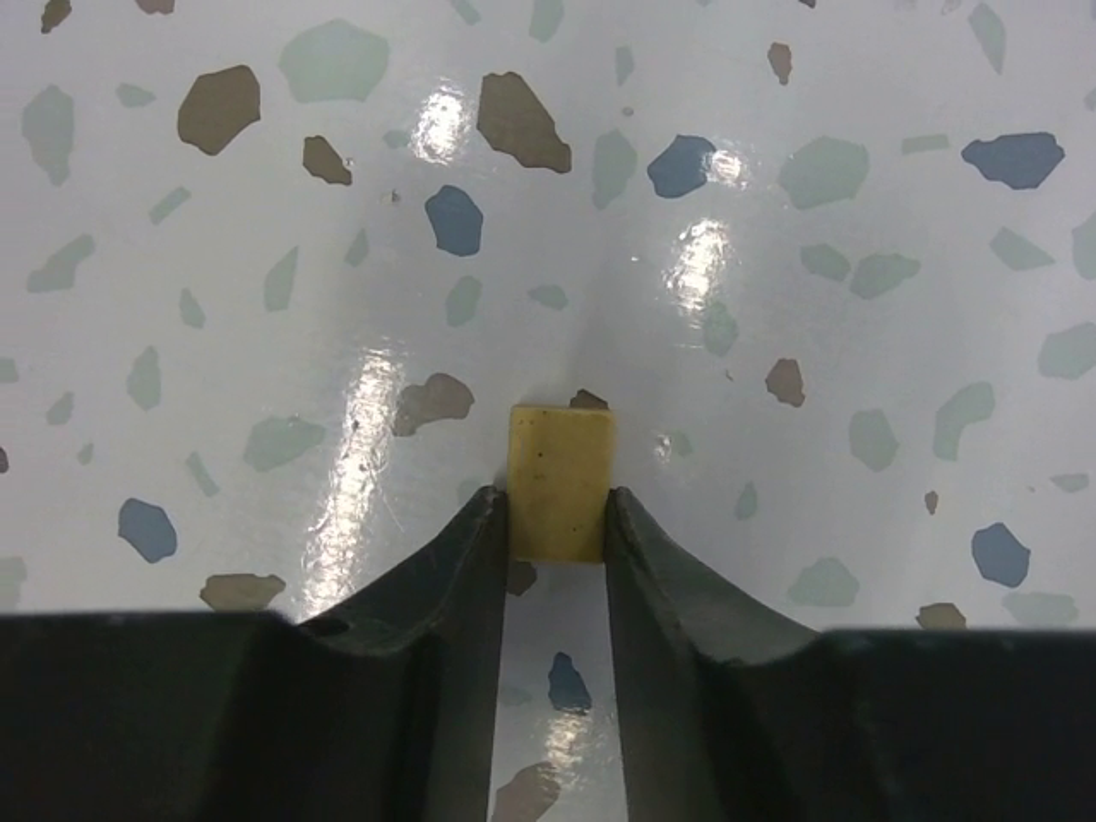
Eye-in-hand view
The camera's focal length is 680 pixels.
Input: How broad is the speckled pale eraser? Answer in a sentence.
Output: The width of the speckled pale eraser is 2.1cm.
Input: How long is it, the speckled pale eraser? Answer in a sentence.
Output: The actual length of the speckled pale eraser is close to 3.2cm.
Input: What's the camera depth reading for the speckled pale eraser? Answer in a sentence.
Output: From the lens, the speckled pale eraser is about 14.2cm away.
